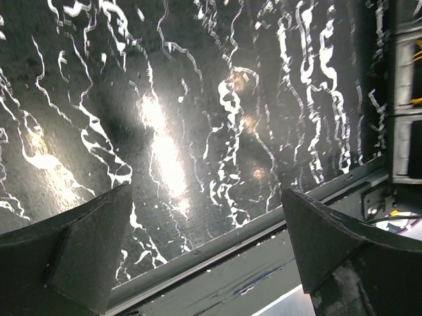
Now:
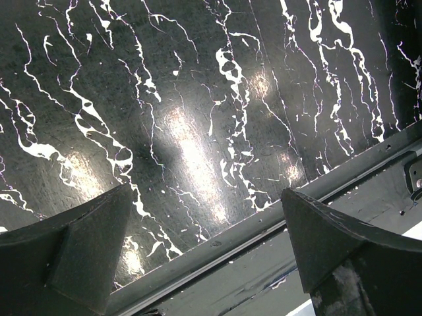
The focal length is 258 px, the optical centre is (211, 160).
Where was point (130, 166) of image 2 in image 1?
[128, 181]
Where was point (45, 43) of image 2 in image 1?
[60, 58]
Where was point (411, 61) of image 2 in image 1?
[379, 107]
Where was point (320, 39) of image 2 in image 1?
[309, 80]
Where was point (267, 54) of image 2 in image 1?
[263, 89]
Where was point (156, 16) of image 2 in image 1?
[170, 43]
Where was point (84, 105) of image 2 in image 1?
[92, 121]
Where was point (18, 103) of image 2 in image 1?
[26, 114]
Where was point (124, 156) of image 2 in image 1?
[124, 172]
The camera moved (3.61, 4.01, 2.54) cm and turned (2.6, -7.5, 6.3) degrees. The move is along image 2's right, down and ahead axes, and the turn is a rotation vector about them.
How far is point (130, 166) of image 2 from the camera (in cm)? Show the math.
Same point in image 1: (128, 181)
Lens distortion: small
Corrected for the turn = (128, 181) rotated by (-2.6, 7.5, -6.3) degrees = (167, 199)
Parallax in x = 167 − 130 = 37 px
Pixels from centre = 167 − 211 = -44 px
Depth = (focal length × move right − pixels from centre × move ahead) / parallax = (258 × 3.61 − (-44) × 2.54) / 37 = (931.38 − (-111.76)) / 37 = 1043.14 / 37 = 28.2 cm
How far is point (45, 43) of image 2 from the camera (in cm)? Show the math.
Same point in image 1: (60, 58)
Lens distortion: small
Corrected for the turn = (60, 58) rotated by (-2.6, 7.5, -6.3) degrees = (96, 91)
Parallax in x = 96 − 45 = 51 px
Pixels from centre = 96 − 211 = -115 px
Depth = (focal length × move right − pixels from centre × move ahead) / parallax = (258 × 3.61 − (-115) × 2.54) / 51 = (931.38 − (-292.1)) / 51 = 1223.48 / 51 = 24.0 cm
